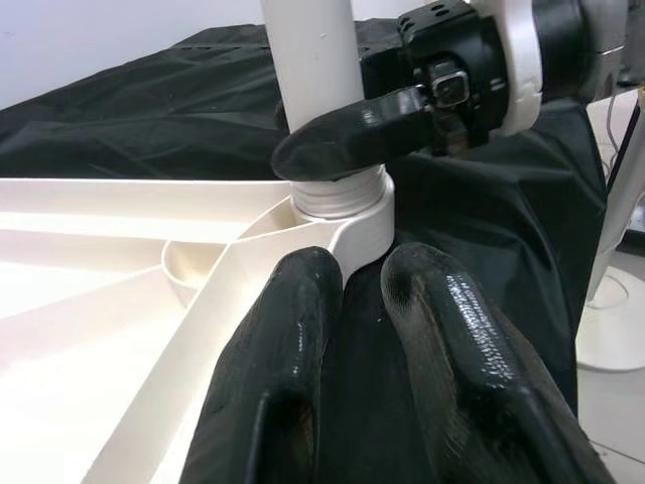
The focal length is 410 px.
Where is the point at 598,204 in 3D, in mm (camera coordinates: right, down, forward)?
(153, -21, 227)

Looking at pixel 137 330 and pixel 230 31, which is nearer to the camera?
pixel 137 330

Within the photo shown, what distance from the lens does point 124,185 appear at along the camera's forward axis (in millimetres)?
249

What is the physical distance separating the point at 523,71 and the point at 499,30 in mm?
18

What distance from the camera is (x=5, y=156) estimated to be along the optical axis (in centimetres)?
38.3

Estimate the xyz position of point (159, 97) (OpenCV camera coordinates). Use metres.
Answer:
(-0.182, -0.159, 0.447)

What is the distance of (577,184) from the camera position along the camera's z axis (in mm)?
228

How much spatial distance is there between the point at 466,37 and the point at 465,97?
0.86 inches

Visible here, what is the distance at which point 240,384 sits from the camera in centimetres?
5.9

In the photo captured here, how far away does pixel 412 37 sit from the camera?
162 millimetres

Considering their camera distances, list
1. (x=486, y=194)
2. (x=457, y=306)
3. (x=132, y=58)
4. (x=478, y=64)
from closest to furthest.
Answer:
(x=457, y=306)
(x=478, y=64)
(x=486, y=194)
(x=132, y=58)

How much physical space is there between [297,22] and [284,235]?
88 mm

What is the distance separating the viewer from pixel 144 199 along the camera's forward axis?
24.7 cm

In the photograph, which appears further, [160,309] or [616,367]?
[616,367]

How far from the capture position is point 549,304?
0.192m

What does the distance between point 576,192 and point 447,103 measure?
0.117 m

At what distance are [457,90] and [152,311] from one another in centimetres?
17.2

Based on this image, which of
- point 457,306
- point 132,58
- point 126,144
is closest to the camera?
point 457,306

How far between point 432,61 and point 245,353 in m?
0.142

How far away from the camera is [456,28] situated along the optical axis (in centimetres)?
15.6

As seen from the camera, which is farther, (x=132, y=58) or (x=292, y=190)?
(x=132, y=58)

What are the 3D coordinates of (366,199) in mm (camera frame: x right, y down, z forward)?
(19, -20, 189)

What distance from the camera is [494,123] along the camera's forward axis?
16.7cm
